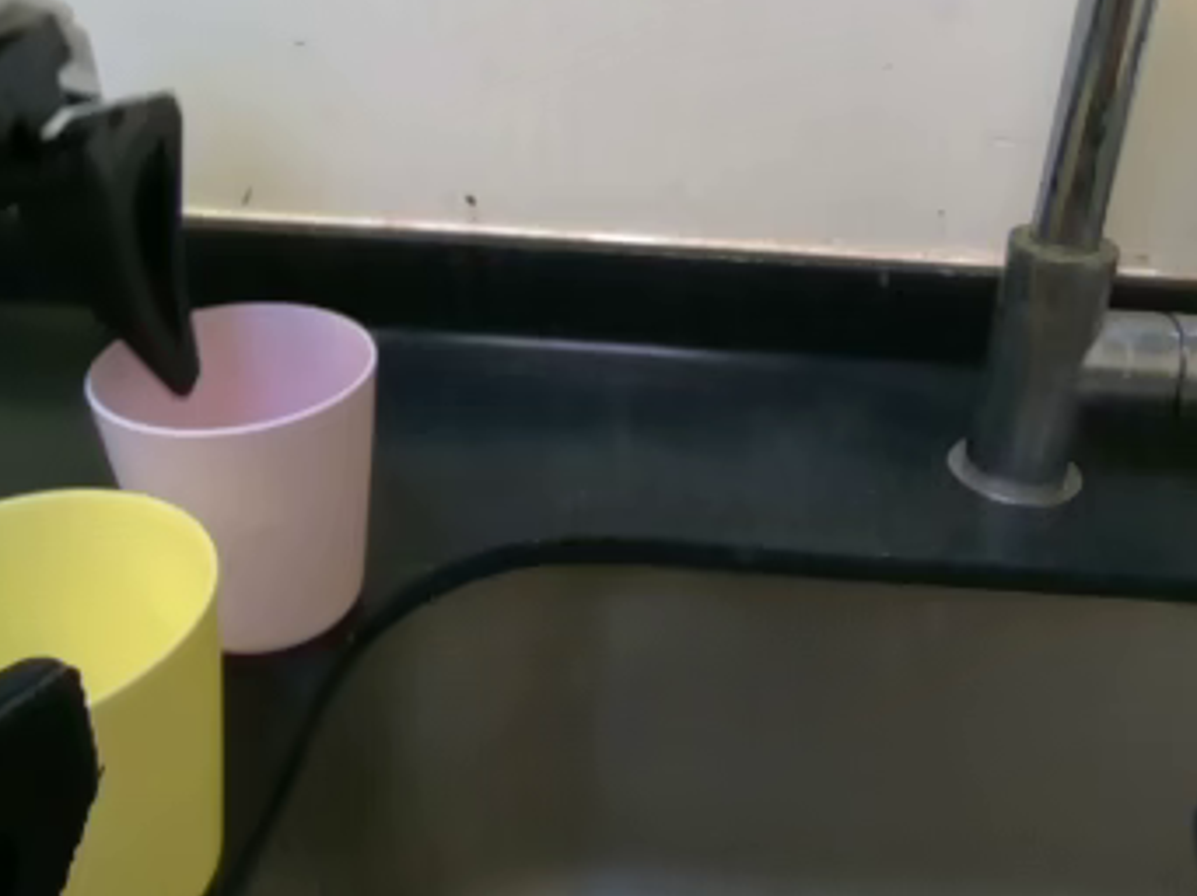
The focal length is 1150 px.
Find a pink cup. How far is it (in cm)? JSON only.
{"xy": [250, 453], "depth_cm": 28.9}
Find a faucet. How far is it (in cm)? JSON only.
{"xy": [1076, 351], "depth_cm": 39.4}
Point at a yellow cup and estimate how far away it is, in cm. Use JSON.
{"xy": [64, 575], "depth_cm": 26.2}
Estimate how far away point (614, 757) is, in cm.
42.6
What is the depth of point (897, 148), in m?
0.477
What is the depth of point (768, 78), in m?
0.467
